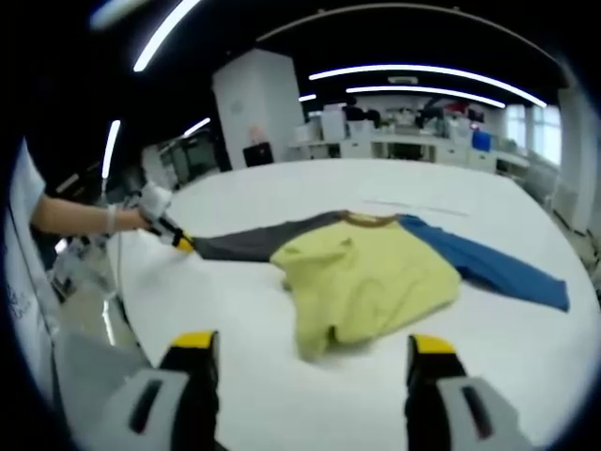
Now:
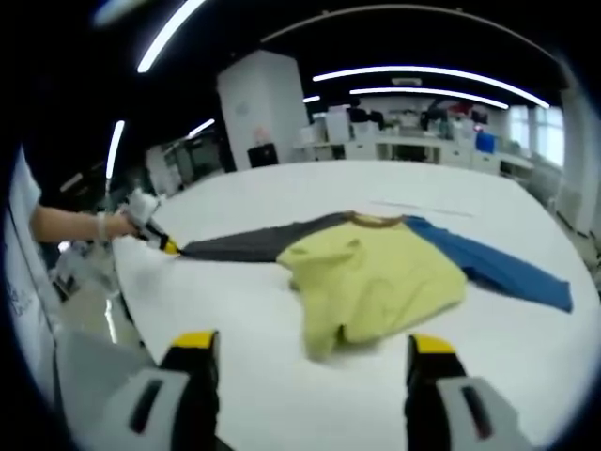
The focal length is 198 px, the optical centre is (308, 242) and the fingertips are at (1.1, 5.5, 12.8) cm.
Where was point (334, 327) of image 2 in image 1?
[325, 328]
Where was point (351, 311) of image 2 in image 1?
[342, 311]
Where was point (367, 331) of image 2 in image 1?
[358, 331]
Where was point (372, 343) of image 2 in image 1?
[363, 344]
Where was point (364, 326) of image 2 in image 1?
[355, 327]
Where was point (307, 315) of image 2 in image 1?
[299, 315]
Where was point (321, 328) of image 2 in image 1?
[313, 328]
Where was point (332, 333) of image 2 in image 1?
[324, 333]
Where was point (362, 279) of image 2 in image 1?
[353, 279]
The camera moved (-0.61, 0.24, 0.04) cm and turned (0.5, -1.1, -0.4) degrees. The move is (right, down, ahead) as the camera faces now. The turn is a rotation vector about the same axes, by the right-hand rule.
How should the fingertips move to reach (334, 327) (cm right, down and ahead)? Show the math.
In image 1: (325, 328)
Lens distortion: small
With the camera's turn undone = (325, 328) rotated by (-0.5, 1.1, 0.4) degrees = (328, 330)
Shift in x = 328 - 334 = -6 px, too small to triangulate
Estimated depth ≈ 18.2 cm
Right of the camera ≈ 2.6 cm
Down from the camera ≈ 8.5 cm
Offset = (right, down, depth) - fingertips = (2.6, 8.5, 18.2) - (1.1, 5.5, 12.8) = (1.5, 3.0, 5.4) cm
Between the fingers? no
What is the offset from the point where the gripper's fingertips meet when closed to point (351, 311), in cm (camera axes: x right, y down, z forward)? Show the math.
In image 1: (342, 311)
Lens distortion: small
With the camera's turn undone = (342, 311) rotated by (-0.5, 1.1, 0.4) degrees = (346, 313)
Shift in x = 346 - 351 = -5 px, too small to triangulate
Estimated depth ≈ 18.5 cm
Right of the camera ≈ 4.3 cm
Down from the camera ≈ 6.9 cm
Offset = (right, down, depth) - fingertips = (4.3, 6.9, 18.5) - (1.1, 5.5, 12.8) = (3.2, 1.4, 5.7) cm
Between the fingers? no
